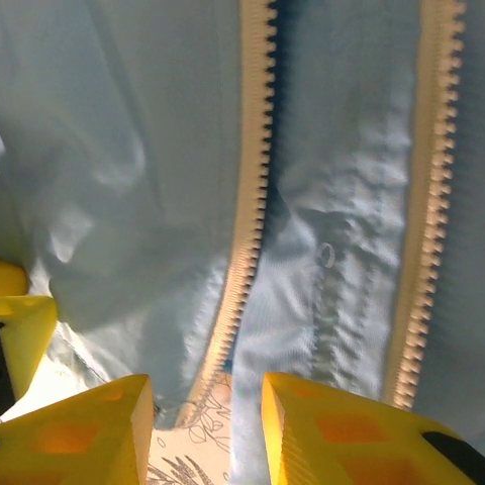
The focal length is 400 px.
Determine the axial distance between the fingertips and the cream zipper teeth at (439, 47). The cream zipper teeth at (439, 47) is 1.1 in ahead.
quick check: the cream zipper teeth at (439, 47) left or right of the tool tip The answer is right.
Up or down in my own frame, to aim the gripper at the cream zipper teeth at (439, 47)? For pointing at the cream zipper teeth at (439, 47), the required vertical shift in the gripper's frame is up.
